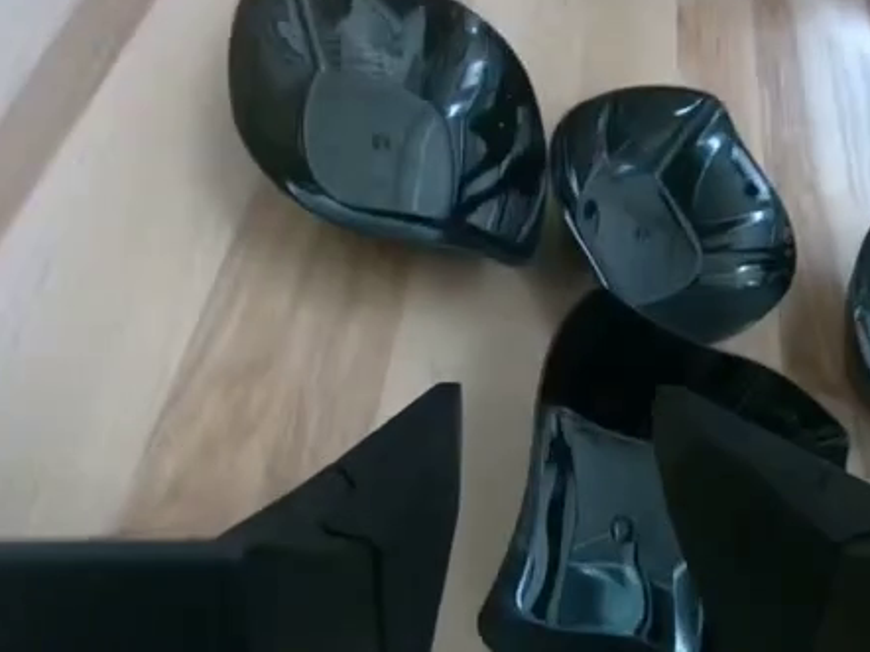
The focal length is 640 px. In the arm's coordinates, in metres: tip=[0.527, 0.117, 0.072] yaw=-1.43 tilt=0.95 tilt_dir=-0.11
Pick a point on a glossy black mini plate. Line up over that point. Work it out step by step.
Glossy black mini plate: pixel (676, 211)
Spot straight below the gripper: (458, 498)
Offset right in the image ≈ 0.058 m
Offset up in the image ≈ 0.085 m
Image right, in the arm's axes = (cos(yaw), sin(yaw)) = (cos(-1.43), sin(-1.43)) = (0.140, -0.990)
Image up, in the arm's axes = (-sin(yaw), cos(yaw)) = (0.990, 0.140)
Move = offset right · image right + offset up · image up = 0.058 · (0.140, -0.990) + 0.085 · (0.990, 0.140) = (0.092, -0.046) m
Target = tip + move = (0.527, 0.117) + (0.092, -0.046) = (0.619, 0.071) m
Length of the move = √(0.092² + (-0.046)²) = 0.103 m
Lined up before the move (within 0.02 m)? 0.103 ≥ 0.02, so no
